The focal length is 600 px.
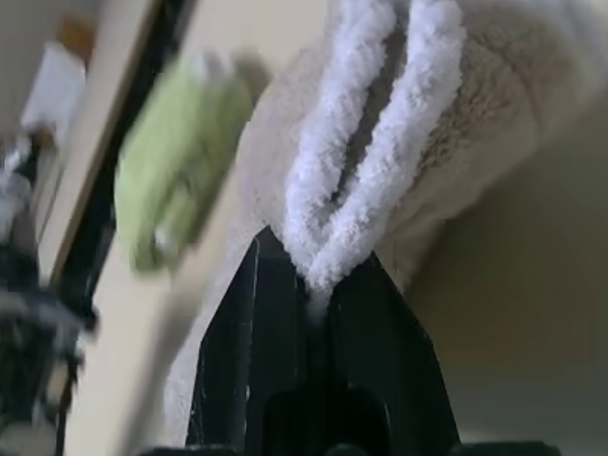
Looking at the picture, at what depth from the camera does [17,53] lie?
200.6 cm

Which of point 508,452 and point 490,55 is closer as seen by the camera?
point 508,452

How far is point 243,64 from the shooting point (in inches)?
19.04

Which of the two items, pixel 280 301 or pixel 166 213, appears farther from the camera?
pixel 166 213

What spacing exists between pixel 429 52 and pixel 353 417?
0.057 meters

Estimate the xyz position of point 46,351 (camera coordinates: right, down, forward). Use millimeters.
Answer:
(-146, 71, 332)

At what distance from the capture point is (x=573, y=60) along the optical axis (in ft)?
0.402

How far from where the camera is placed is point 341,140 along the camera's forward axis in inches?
4.02

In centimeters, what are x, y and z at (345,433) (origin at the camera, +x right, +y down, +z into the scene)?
(0.6, 2.8, 8.4)

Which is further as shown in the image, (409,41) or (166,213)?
(166,213)

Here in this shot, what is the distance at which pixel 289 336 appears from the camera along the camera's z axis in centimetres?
8.9

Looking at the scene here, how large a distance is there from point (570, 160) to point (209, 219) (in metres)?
0.279

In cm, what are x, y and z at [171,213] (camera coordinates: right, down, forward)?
(-9.6, -1.0, 42.7)

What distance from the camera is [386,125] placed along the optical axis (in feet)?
0.321

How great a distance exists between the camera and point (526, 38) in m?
0.120

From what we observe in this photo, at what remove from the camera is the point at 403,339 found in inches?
3.51

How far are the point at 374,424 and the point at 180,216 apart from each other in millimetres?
363

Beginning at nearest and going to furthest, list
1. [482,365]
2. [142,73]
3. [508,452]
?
1. [508,452]
2. [482,365]
3. [142,73]

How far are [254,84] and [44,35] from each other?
191.0 centimetres

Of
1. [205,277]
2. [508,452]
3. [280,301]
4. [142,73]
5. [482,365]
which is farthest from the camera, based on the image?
[142,73]

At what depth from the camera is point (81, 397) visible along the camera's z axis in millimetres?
554
